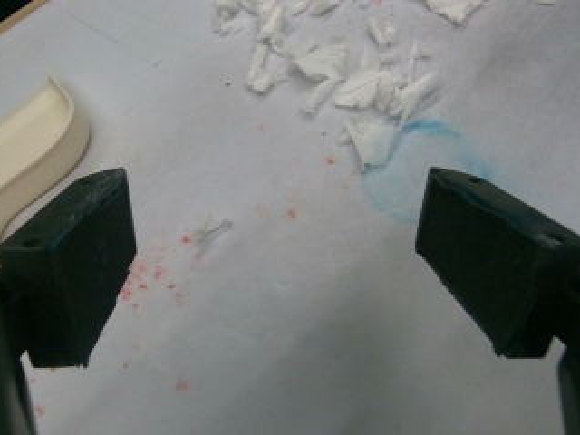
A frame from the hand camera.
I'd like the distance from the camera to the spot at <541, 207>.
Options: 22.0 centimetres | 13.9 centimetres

13.9 centimetres

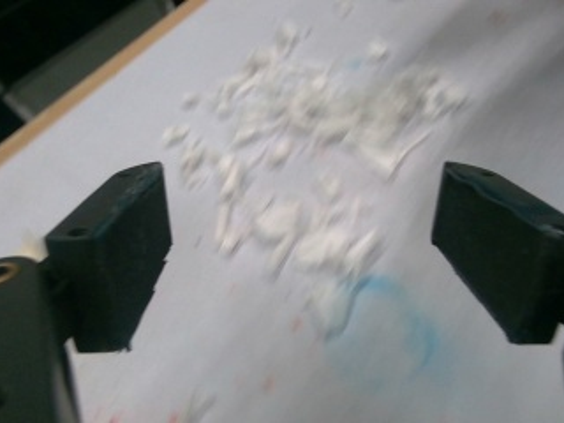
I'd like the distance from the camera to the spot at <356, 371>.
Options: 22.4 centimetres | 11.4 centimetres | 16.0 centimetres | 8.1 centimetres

16.0 centimetres

